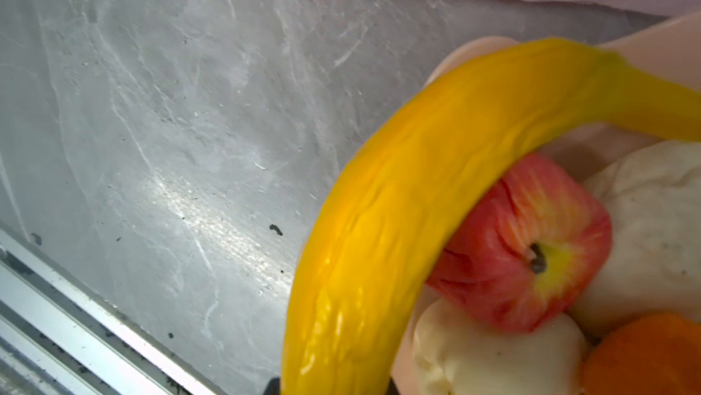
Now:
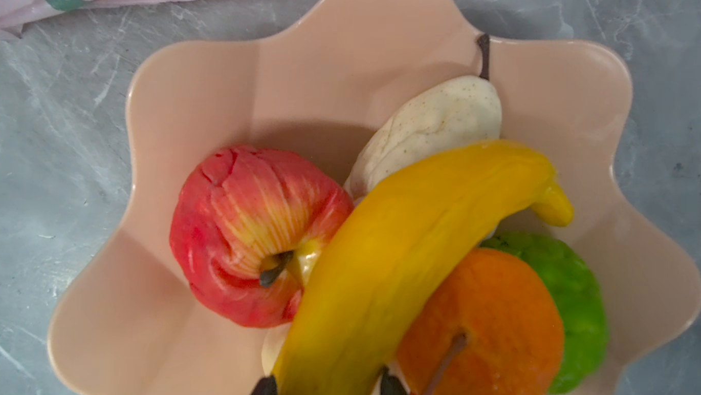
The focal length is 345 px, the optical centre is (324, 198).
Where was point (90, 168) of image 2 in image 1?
[312, 119]
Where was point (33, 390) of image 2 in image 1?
[212, 288]
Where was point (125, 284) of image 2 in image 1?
hidden
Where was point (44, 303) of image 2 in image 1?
[241, 220]
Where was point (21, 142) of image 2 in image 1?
[264, 81]
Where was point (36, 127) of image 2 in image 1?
[279, 71]
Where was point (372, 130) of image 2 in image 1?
[601, 167]
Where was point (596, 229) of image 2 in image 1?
out of view
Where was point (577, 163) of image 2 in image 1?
out of view
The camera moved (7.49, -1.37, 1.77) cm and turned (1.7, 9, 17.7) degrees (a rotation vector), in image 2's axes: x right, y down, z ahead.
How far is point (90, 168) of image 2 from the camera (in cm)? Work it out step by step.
Match in image 1: (312, 119)
Lens distortion: small
Without the rotation = (312, 119) rotated by (-1.7, -9, -17.7) degrees = (236, 144)
Shift in x = 236 - 90 = 146 px
Pixels from centre = 236 - 324 = -88 px
Depth = (focal length × move right - pixels from centre × move ahead) / shift = (345 × 7.49 - (-88) × 1.77) / 146 = (2584.05 - (-155.76)) / 146 = 2739.81 / 146 = 18.8 cm
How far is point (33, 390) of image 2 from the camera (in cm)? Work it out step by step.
Match in image 1: (212, 288)
Lens distortion: small, but non-square pixels can throw off triangulation
Depth by eye ≈ 18.5 cm
